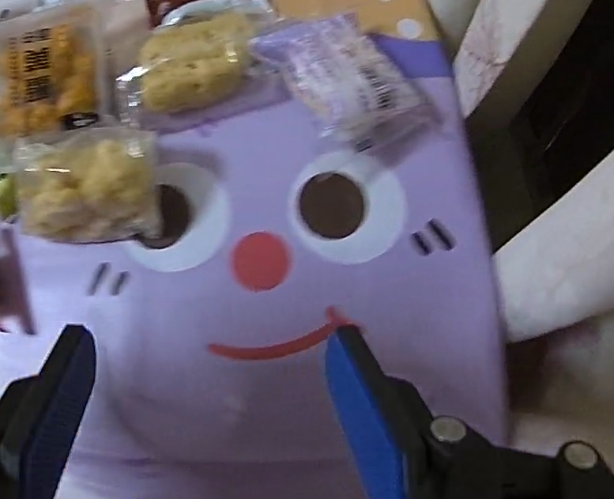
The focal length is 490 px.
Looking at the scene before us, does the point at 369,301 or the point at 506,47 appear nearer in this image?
the point at 506,47

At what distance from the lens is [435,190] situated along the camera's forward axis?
278mm

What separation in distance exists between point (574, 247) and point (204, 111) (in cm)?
22.6

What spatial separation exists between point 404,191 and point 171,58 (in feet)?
0.527

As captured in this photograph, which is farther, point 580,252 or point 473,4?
point 473,4

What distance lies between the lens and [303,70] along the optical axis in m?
0.250

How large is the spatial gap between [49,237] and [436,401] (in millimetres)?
241

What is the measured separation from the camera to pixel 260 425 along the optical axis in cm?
25.0

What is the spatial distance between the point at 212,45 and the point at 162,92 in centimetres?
4.3

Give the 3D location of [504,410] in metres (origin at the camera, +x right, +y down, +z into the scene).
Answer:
(0.116, 0.091, 0.251)

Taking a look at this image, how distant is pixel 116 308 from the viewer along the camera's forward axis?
0.867 feet

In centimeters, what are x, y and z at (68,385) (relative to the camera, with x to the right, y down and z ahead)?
(-4.9, 3.0, 9.0)

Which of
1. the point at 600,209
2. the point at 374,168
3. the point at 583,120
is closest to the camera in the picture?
the point at 600,209

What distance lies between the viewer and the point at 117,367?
0.256 meters

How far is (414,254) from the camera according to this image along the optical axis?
10.62 inches

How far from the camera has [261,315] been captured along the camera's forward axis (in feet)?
0.863

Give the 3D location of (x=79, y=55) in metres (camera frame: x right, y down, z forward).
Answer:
(-0.137, -0.120, 0.257)

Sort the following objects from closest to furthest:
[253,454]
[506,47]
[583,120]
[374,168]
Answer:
1. [506,47]
2. [253,454]
3. [374,168]
4. [583,120]

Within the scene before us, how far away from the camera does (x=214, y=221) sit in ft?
0.905

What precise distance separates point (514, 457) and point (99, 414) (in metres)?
0.239

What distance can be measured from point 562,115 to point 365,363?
21.80 inches

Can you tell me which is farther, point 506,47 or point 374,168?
point 374,168

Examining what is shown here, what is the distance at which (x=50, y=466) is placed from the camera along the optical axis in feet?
0.235
